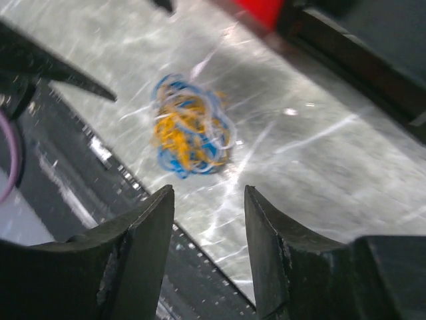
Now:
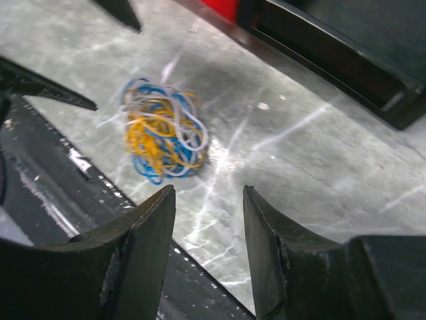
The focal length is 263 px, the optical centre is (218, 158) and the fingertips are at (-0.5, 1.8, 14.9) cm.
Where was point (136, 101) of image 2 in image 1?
[170, 96]
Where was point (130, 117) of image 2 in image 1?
[163, 111]
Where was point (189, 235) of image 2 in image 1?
[205, 231]
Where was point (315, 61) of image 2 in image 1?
[349, 72]
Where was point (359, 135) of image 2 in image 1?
[383, 147]
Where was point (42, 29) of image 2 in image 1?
[75, 19]
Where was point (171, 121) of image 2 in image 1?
[202, 118]
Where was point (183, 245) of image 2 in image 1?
[198, 241]
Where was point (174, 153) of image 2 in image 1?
[200, 149]
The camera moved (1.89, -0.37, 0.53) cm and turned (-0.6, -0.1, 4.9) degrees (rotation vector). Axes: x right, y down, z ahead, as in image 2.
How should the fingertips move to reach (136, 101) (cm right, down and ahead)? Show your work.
Match in image 1: (170, 96)
Lens distortion: small
Without the rotation = (170, 96) rotated by (0.6, 0.1, -4.9) degrees = (165, 97)
Shift in x = 165 − 136 = 29 px
Pixels from centre = 165 − 218 = -53 px
Depth = (focal length × move right − pixels from centre × move ahead) ÷ shift = (263 × 1.89 − (-53) × 0.53) ÷ 29 = (497.07 − (-28.09)) ÷ 29 = 525.16 ÷ 29 = 18.1 cm
Right of the camera = (x − centre x) × depth ÷ focal length = (136 − 218) × 18.1 ÷ 263 = -5.6 cm
Down from the camera = (y − centre y) × depth ÷ focal length = (101 − 158) × 18.1 ÷ 263 = -3.9 cm
From the fingertips = (right, down, depth) − fingertips = (-5.6, -3.9, 18.1) − (-0.5, 1.8, 14.9) = (-5.1, -5.7, 3.2) cm
Between the fingers? no
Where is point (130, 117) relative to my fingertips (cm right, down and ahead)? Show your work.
Match in image 1: (163, 111)
Lens distortion: small
Without the rotation = (163, 111) rotated by (0.6, 0.1, -4.9) degrees = (159, 113)
Shift in x = 159 − 130 = 29 px
Pixels from centre = 159 − 218 = -59 px
Depth = (focal length × move right − pixels from centre × move ahead) ÷ shift = (263 × 1.89 − (-59) × 0.53) ÷ 29 = (497.07 − (-31.27)) ÷ 29 = 528.34 ÷ 29 = 18.2 cm
Right of the camera = (x − centre x) × depth ÷ focal length = (130 − 218) × 18.2 ÷ 263 = -6.1 cm
Down from the camera = (y − centre y) × depth ÷ focal length = (117 − 158) × 18.2 ÷ 263 = -2.8 cm
From the fingertips = (right, down, depth) − fingertips = (-6.1, -2.8, 18.2) − (-0.5, 1.8, 14.9) = (-5.6, -4.6, 3.3) cm
Between the fingers? no
